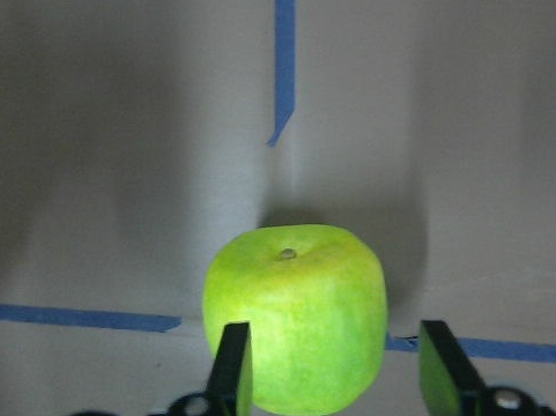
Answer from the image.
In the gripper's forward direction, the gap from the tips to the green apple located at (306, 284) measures 53 millimetres.
